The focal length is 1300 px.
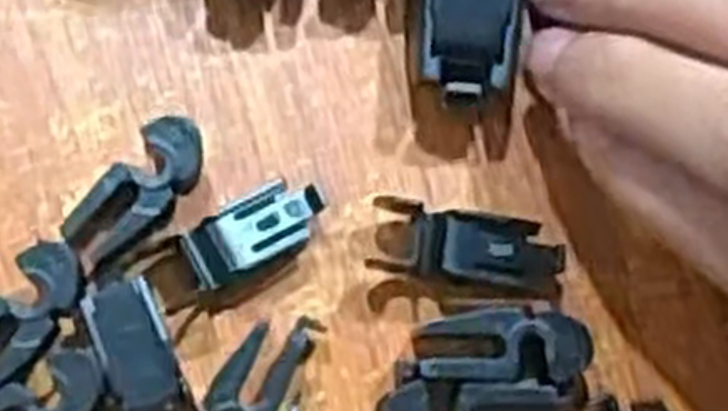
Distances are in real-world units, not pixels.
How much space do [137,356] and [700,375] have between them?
3.54 inches

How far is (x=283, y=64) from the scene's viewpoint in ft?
0.715

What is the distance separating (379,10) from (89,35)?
49 millimetres

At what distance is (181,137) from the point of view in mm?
203

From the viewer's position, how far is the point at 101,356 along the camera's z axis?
19.7 centimetres

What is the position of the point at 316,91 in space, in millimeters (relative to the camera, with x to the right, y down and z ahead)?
(-8, -19, 218)

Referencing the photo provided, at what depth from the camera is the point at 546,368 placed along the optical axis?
0.204 m

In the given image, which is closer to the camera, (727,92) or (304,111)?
(727,92)

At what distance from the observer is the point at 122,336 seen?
0.199 meters

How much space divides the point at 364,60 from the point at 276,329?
47mm

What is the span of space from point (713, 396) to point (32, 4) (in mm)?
129

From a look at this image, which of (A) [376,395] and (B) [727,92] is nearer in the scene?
(B) [727,92]

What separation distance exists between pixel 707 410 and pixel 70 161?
0.110 meters

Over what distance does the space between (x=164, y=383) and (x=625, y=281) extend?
77 millimetres

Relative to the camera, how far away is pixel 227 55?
0.713 ft

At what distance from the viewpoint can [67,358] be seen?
0.197m

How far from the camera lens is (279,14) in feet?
0.720

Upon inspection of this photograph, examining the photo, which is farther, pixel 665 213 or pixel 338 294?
pixel 338 294

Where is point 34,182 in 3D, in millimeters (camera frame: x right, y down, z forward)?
(-54, -4, 211)

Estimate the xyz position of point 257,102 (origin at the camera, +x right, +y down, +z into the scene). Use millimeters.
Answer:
(-18, -17, 217)

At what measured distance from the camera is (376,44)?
219mm
